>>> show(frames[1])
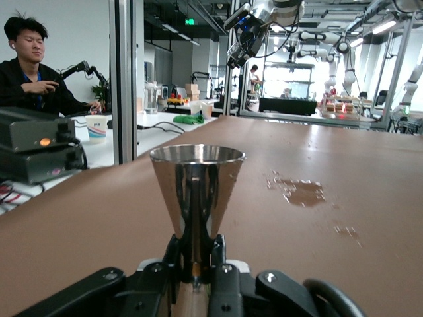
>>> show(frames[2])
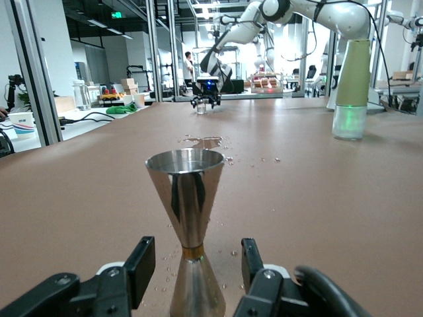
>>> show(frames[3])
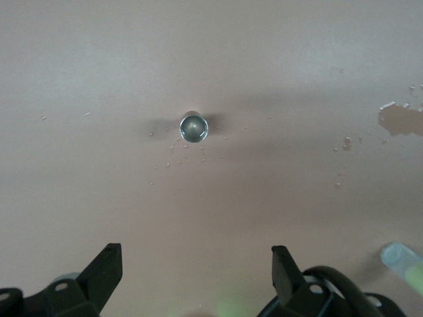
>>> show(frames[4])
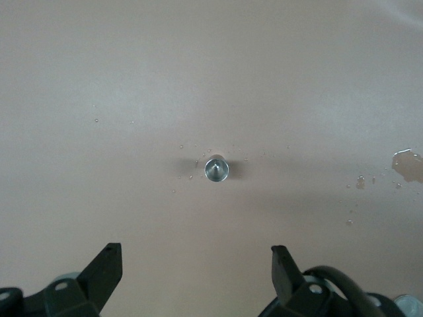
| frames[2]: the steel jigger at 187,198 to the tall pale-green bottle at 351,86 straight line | 60.8 cm |
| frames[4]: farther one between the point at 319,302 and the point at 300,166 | The point at 300,166 |
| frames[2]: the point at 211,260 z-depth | 23.9 cm |
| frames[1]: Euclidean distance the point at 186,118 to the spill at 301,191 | 96.3 cm |
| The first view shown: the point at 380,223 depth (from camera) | 41.5 cm |
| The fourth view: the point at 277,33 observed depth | 58.6 cm |
